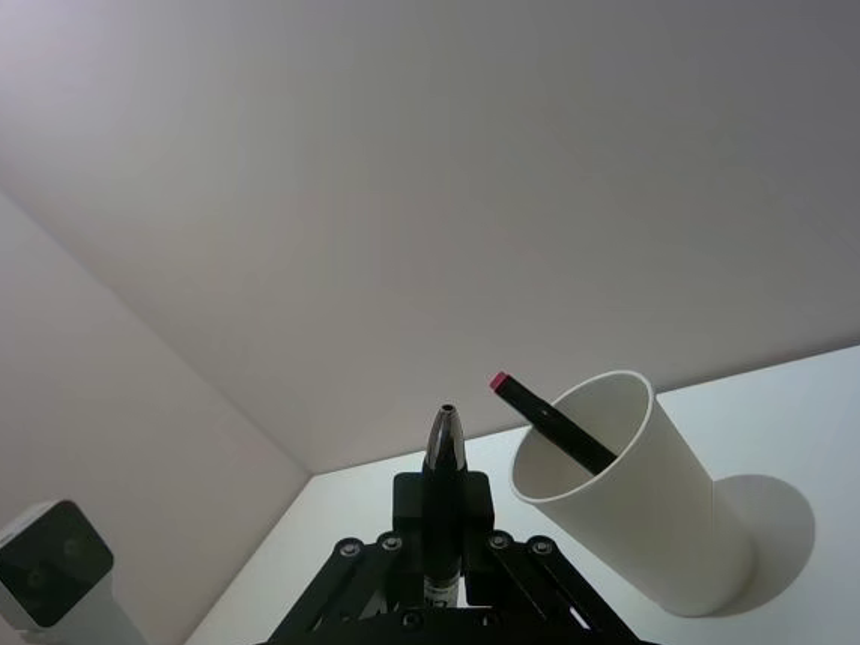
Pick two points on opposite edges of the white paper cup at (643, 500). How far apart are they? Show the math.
Physical span: about 6.9 cm
Edge pixels: (595, 554), (689, 450)
Apparent span = sqrt((689 - 595)^2 + (554 - 450)^2) = 140 px
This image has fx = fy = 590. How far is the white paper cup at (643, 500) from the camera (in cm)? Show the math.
Depth = focal length * physical span / apparent span = 590 * 6.9 / 140 = 29.1 cm
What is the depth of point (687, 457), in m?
0.287
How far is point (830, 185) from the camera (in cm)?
31.9
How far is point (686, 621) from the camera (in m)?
0.311
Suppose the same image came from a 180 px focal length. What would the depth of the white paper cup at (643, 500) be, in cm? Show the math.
Depth = focal length * physical span / apparent span = 180 * 6.9 / 140 = 8.9 cm
